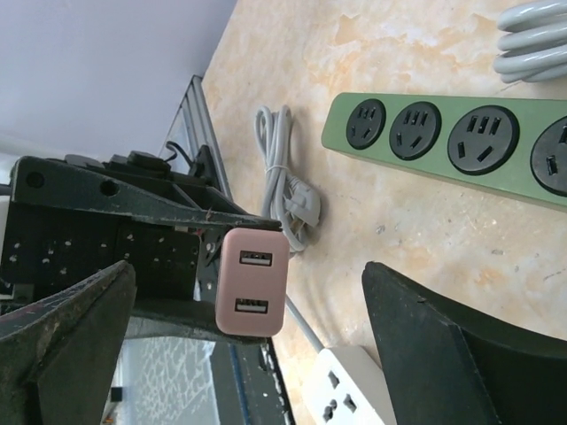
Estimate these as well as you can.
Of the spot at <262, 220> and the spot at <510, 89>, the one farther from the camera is the spot at <510, 89>.
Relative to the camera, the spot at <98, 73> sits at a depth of sixty-eight centimetres.
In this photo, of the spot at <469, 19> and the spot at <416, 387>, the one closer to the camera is the spot at <416, 387>.
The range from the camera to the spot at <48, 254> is eighteen centimetres.
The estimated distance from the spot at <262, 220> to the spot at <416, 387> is nine centimetres.
